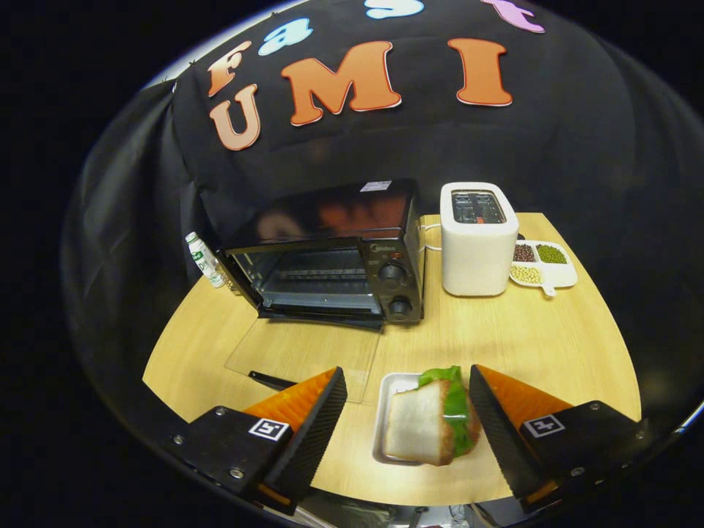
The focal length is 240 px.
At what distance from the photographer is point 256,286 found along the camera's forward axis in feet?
1.467

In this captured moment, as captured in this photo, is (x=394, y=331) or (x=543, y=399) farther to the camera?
(x=394, y=331)

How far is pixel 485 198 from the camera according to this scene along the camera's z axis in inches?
14.77

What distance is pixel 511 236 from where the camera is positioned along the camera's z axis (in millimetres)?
288

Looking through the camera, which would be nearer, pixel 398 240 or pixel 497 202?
pixel 398 240

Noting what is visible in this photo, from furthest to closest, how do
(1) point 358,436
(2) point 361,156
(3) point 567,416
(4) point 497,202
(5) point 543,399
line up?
(2) point 361,156
(4) point 497,202
(1) point 358,436
(5) point 543,399
(3) point 567,416

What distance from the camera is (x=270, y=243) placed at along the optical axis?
0.332 metres

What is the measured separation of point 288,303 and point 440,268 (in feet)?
1.010

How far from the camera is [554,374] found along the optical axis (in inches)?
8.22

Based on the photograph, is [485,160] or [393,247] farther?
[485,160]

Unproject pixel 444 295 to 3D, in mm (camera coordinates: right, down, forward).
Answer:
(160, 64, 396)

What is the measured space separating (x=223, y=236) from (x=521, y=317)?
1.344 m

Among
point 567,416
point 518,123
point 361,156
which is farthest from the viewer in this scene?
point 361,156

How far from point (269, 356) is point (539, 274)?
0.531m

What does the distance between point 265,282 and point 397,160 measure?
0.520 meters

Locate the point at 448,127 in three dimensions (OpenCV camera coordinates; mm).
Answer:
(235, -437, 519)

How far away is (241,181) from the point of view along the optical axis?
882mm

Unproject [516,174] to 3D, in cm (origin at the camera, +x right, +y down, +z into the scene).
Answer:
(46.0, -31.5, 53.5)

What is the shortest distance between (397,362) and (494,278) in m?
0.218

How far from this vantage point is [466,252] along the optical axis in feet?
1.083

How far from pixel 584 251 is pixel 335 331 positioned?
900 millimetres

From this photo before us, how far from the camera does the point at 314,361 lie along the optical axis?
363 millimetres

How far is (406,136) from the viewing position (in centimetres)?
57.6
